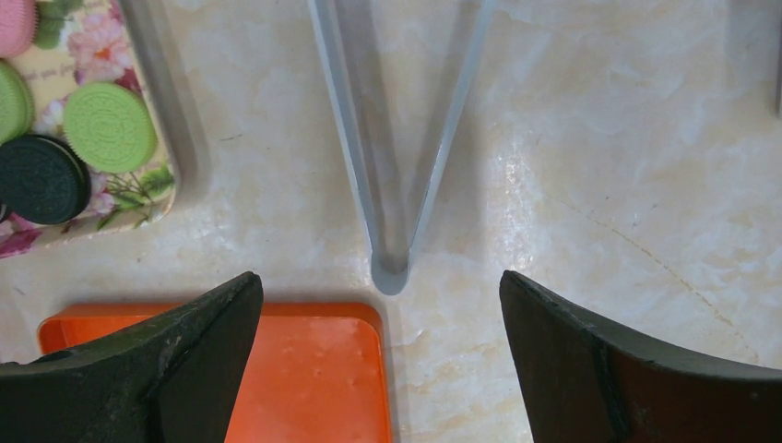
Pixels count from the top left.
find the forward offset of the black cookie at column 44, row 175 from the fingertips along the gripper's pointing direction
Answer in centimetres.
6.8 centimetres.
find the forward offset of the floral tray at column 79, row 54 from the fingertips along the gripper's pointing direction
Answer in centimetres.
11.0 centimetres.
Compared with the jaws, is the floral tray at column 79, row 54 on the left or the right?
Should be left.
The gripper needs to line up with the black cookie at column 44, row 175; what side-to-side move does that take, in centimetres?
Just about 17.2 centimetres left.
